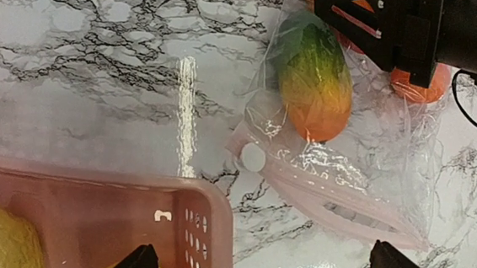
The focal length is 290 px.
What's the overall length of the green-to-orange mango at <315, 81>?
10.8 centimetres.

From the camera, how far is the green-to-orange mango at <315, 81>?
21.1 centimetres.

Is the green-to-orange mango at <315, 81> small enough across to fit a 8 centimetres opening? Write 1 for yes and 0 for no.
1

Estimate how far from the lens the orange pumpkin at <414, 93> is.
29.3 centimetres.

